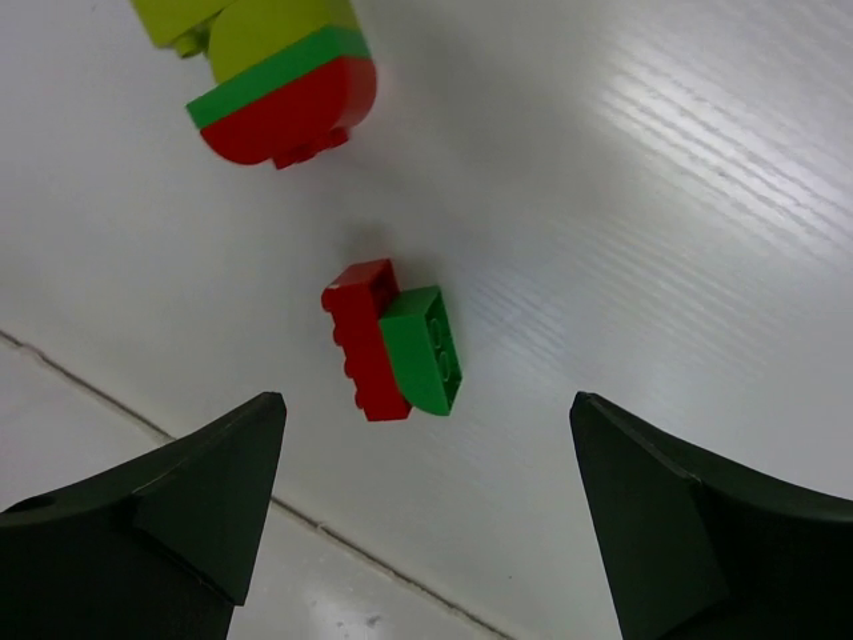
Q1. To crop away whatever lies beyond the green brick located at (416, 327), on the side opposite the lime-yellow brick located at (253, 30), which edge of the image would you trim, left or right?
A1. right

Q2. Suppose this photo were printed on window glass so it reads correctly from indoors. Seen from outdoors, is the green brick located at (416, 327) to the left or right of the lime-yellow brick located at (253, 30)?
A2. left

